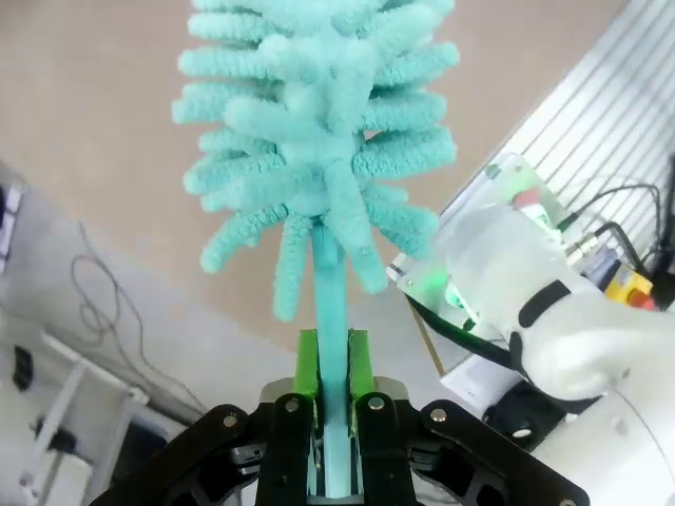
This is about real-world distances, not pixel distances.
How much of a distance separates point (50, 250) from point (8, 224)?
247mm

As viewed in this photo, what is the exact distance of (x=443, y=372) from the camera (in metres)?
0.998

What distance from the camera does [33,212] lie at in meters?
1.224

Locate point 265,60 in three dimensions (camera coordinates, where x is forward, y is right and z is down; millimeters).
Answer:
(79, -17, -46)

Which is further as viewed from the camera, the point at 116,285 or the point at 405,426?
the point at 116,285

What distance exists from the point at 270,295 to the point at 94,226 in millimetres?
180

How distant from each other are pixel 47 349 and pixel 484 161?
2.129 m

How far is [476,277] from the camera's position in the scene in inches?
17.09

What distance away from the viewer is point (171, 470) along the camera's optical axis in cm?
7.6

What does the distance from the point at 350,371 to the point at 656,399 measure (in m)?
0.232

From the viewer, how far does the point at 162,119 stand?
268 millimetres

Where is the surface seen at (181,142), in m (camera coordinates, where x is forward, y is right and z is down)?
(0.279, -0.125, -0.093)

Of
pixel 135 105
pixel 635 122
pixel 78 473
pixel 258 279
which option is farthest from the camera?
pixel 78 473

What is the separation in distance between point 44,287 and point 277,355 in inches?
44.99

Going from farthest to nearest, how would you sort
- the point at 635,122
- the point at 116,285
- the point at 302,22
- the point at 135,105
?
the point at 116,285 → the point at 635,122 → the point at 135,105 → the point at 302,22

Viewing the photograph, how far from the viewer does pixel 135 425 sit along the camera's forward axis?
1.523m

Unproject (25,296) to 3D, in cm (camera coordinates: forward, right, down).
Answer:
(140.3, -151.4, 18.3)

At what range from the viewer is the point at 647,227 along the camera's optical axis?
51.7 centimetres

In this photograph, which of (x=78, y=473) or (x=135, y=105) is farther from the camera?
(x=78, y=473)

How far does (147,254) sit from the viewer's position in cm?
32.1

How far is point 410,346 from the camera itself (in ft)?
4.992

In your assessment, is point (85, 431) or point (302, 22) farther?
point (85, 431)

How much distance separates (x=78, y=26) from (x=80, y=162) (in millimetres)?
121
